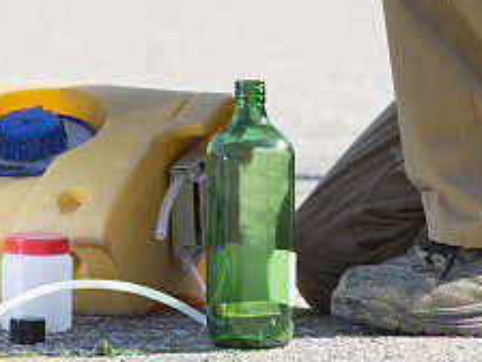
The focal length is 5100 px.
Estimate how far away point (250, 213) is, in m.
7.016
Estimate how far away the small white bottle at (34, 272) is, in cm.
709.0
